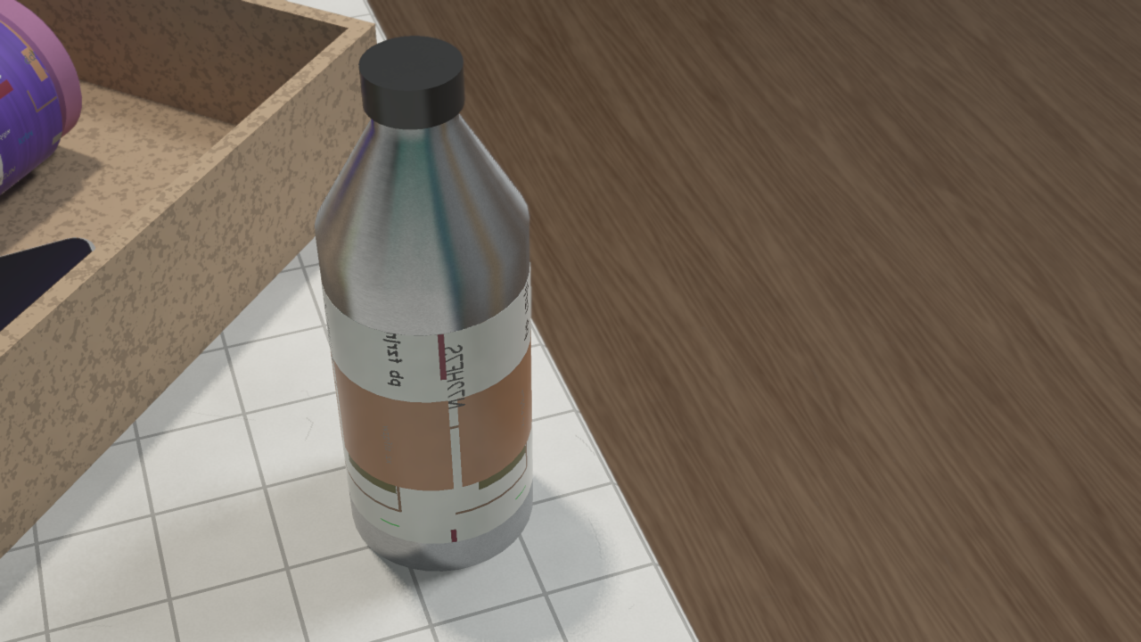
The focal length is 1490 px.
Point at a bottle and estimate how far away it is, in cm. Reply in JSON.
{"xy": [429, 319], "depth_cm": 44.8}
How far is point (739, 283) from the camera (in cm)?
200.3
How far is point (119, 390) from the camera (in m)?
0.56
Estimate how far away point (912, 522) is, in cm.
168.7
